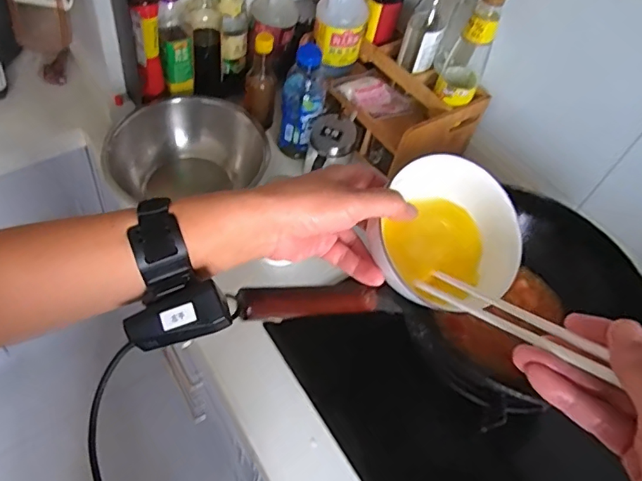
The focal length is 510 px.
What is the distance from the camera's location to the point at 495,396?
64.4 centimetres

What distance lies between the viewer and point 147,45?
74.8cm

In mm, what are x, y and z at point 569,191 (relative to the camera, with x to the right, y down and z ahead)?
(399, -87, 907)

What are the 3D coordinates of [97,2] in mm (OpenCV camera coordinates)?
(-360, -385, 737)

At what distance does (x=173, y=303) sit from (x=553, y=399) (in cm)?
23.3

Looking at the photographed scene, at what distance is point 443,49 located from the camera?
2.750 feet

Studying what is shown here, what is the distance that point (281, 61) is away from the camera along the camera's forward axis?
924 millimetres

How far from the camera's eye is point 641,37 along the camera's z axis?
2.664 feet

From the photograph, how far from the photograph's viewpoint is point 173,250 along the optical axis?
339 mm

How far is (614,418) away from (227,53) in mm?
777

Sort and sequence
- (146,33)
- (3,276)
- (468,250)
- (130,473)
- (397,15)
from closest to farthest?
(3,276) → (468,250) → (146,33) → (397,15) → (130,473)

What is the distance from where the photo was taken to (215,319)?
344 millimetres

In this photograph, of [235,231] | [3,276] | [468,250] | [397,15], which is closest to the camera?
[3,276]

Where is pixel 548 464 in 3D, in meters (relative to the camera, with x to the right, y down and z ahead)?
(0.303, 0.302, 0.800)

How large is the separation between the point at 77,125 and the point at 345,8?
53.3 cm

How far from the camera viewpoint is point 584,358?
31.5 centimetres

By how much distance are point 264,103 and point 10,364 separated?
109.5 centimetres

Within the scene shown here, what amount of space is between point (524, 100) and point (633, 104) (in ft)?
0.51

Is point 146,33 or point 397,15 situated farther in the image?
point 397,15

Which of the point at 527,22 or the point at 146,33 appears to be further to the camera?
the point at 527,22

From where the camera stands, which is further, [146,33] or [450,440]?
[450,440]

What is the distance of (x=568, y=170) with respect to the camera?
91.3cm

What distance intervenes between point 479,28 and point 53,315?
682 mm
